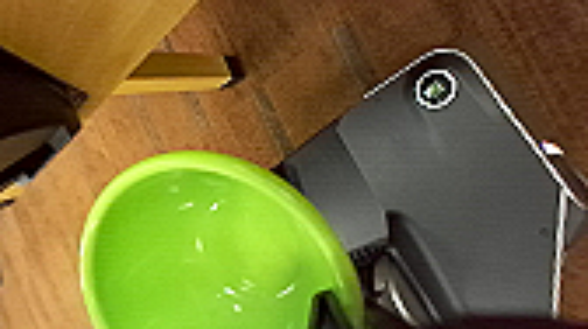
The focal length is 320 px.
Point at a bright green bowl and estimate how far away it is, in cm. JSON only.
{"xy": [211, 253], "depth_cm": 16.6}
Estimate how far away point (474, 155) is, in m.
0.451
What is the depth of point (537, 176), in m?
0.409
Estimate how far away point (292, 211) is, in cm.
13.1
